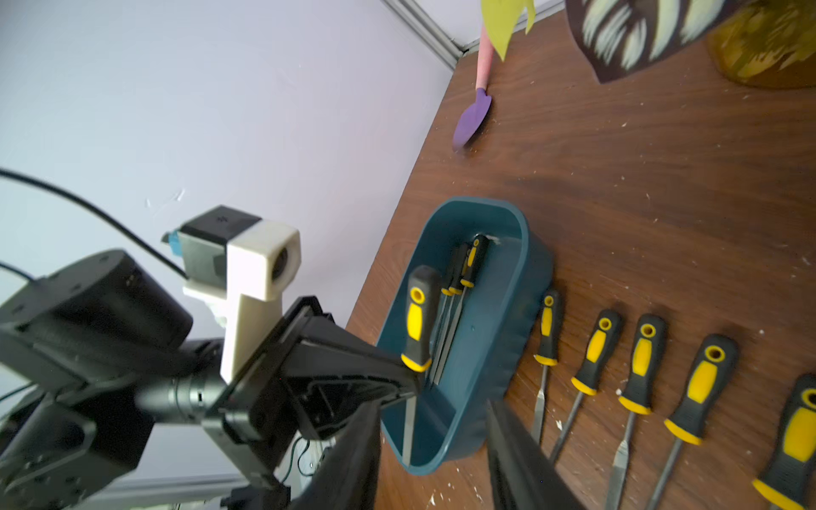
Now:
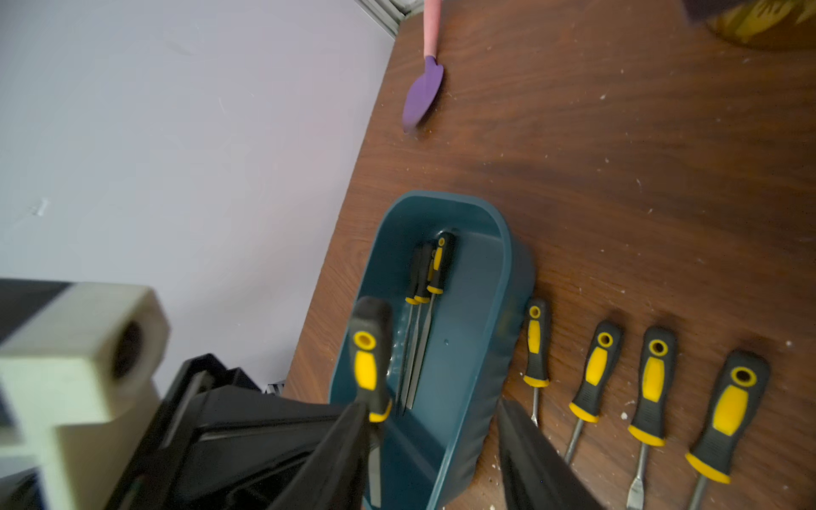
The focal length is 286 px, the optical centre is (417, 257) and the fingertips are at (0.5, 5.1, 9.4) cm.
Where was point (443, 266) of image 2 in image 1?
[476, 264]
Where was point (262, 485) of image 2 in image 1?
[329, 391]
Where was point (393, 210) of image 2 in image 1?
[437, 212]
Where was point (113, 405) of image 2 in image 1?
[269, 292]
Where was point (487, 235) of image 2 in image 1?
[514, 237]
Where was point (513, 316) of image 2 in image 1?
[530, 303]
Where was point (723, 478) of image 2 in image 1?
[695, 440]
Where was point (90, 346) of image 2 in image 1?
[268, 251]
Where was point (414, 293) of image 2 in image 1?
[449, 284]
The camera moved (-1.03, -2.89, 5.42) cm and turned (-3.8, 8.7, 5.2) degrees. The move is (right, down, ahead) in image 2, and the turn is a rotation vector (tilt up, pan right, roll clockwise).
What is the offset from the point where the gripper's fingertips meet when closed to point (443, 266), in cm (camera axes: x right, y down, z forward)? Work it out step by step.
Same point in image 1: (476, 264)
Lens distortion: small
With the camera's turn undone = (476, 264) rotated by (3.8, -8.7, -5.2) degrees = (431, 242)
Disparity in y = 242 - 266 = -24 px
Pixels from centre = 242 - 257 = -15 px
Depth = (focal length · move down - pixels from centre · move ahead) / disparity = (286 · (-2.89) - (-15) · 5.42) / (-24) = (-826.54 - (-81.3)) / (-24) = -745.24 / (-24) = 31.1 cm
Right of the camera = (x - centre x) · depth / focal length = (443 - 417) · 31.1 / 286 = 2.8 cm
Down from the camera = (y - centre y) · depth / focal length = (266 - 257) · 31.1 / 286 = 1.0 cm
From the fingertips = (right, down, depth) - fingertips = (2.8, 1.0, 31.1) - (0.5, 5.1, 9.4) = (2.3, -4.1, 21.7) cm
Would the fingertips close on that exact spot? no
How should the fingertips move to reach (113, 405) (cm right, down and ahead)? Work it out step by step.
Same point in image 1: (269, 292)
Lens distortion: small
With the camera's turn undone = (269, 292) rotated by (3.8, -8.7, -5.2) degrees = (214, 292)
Disparity in y = 292 - 405 = -113 px
Pixels from centre = 292 - 257 = 35 px
Depth = (focal length · move down - pixels from centre · move ahead) / disparity = (286 · (-2.89) - 35 · 5.42) / (-113) = (-826.54 - 189.7) / (-113) = -1016.24 / (-113) = 9.0 cm
Right of the camera ≈ -9.7 cm
Down from the camera ≈ 4.4 cm
From the fingertips = (right, down, depth) - fingertips = (-9.7, 4.4, 9.0) - (0.5, 5.1, 9.4) = (-10.2, -0.7, -0.4) cm
Would the fingertips close on that exact spot? no
